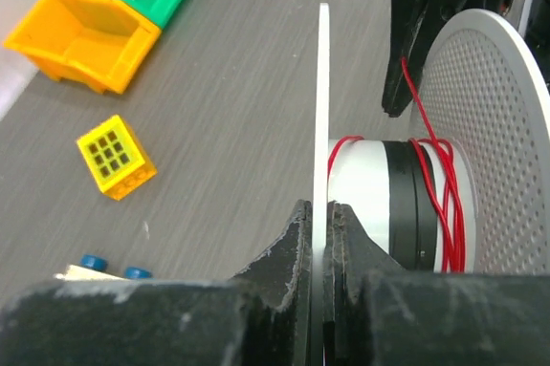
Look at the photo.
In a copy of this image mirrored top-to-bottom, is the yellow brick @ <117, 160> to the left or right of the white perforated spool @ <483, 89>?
left
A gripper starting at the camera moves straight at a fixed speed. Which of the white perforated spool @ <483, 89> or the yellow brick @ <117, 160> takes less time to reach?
the white perforated spool
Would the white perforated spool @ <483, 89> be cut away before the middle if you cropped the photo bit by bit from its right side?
yes
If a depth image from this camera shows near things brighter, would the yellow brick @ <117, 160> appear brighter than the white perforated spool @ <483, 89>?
no
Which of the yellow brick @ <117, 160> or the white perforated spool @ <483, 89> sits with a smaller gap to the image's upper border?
the white perforated spool
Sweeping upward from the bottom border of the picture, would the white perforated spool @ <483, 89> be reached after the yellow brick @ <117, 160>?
yes
